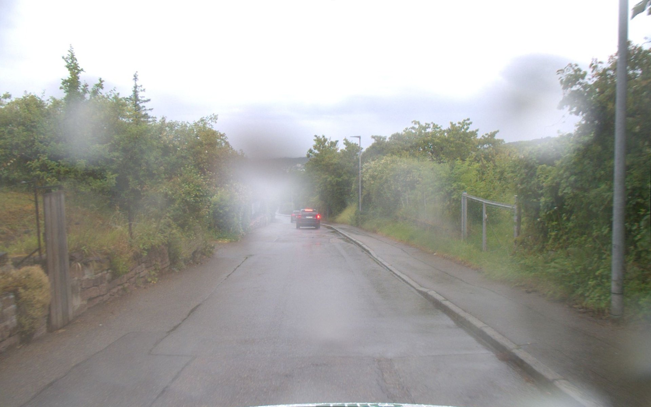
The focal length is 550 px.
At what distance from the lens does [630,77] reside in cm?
622

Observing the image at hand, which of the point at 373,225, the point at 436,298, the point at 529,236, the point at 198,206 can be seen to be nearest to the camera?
the point at 436,298

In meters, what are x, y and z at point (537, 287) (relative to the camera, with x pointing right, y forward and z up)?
(3.41, 9.00, -1.37)

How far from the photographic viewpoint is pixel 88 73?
13058mm

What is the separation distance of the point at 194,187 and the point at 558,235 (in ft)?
27.5

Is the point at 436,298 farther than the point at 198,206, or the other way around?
the point at 198,206

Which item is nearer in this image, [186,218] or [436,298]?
[436,298]

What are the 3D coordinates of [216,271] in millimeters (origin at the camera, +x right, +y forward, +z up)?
(-2733, 13049, -1618)

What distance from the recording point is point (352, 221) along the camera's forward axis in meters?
42.4

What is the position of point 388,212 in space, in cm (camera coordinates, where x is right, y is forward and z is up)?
(314, 2996, -62)

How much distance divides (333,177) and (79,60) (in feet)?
140

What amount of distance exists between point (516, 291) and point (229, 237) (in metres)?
16.2

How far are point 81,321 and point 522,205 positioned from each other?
817cm

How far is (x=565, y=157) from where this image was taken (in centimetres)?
1013

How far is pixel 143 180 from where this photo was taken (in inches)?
571

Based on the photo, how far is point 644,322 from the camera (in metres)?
6.22

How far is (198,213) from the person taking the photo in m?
14.3

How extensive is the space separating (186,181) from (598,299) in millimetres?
9741

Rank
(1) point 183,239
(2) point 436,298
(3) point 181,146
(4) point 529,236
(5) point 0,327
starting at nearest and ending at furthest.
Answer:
(5) point 0,327 → (2) point 436,298 → (4) point 529,236 → (1) point 183,239 → (3) point 181,146

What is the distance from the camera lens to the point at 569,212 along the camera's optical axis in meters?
9.32

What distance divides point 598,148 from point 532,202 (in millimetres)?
2743

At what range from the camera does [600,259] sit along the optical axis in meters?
7.76
